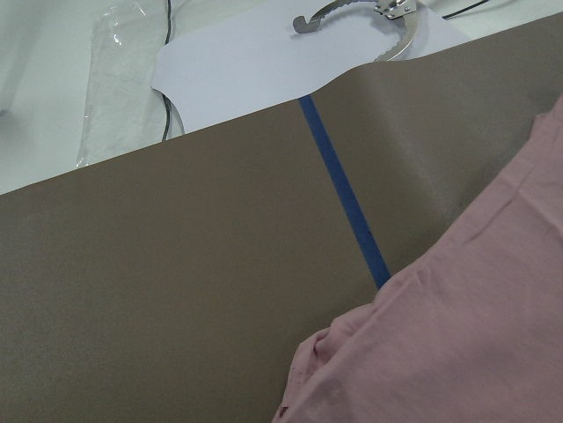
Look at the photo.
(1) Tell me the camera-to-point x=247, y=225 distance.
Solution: The camera is 10.9 inches from point x=247, y=225.
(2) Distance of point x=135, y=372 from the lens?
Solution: Estimated at 9.5 inches.
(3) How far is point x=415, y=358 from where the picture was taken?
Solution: Close to 8.6 inches.
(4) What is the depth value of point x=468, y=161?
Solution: I'd say 10.7 inches.
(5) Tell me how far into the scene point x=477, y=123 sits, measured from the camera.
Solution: I'd say 11.2 inches.
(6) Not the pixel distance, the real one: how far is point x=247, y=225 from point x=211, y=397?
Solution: Approximately 4.2 inches.
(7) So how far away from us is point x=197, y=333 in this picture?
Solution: It's roughly 9.7 inches from the lens.
